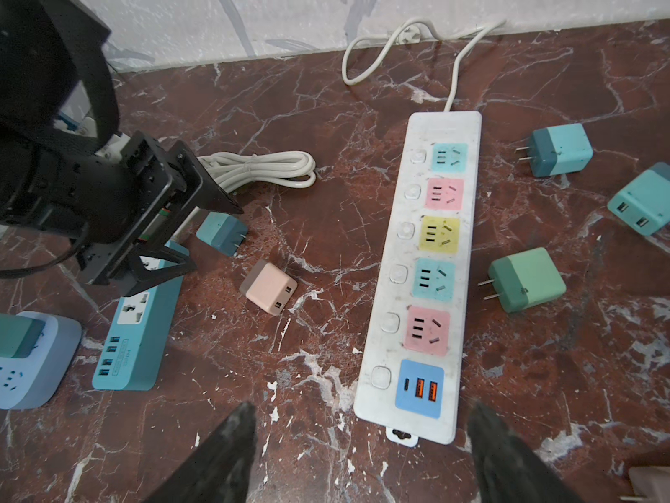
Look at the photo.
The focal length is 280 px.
Does the green plug appear somewhere other than right of the photo's centre?
Answer: No.
After a horizontal flip of this photo, the white power strip would be on which side of the gripper: left or right?
Answer: Left.
For someone standing behind the camera and looking the same way, is the green plug to their right or left?
Answer: Right.
